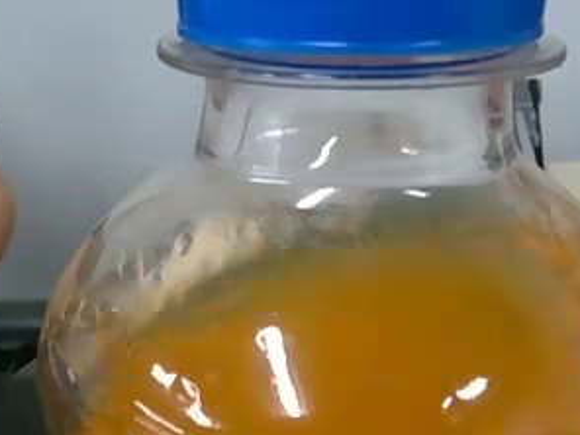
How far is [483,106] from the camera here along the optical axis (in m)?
0.07

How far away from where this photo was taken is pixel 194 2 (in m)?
0.06

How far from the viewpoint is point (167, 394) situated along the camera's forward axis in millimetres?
60

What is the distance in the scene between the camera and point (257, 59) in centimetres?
6.3

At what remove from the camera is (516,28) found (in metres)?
0.06

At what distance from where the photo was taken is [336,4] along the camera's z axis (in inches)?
2.31

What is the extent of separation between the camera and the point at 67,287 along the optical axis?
6.9 cm

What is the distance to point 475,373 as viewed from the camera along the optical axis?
0.198 feet

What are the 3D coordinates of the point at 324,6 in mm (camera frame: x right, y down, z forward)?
(2, -15, 59)

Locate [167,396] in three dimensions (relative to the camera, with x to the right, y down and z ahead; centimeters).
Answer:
(-1.0, 1.4, 5.9)

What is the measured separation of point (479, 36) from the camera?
6.1 centimetres

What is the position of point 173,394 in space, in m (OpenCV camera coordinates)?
(-0.009, 0.014, 0.059)
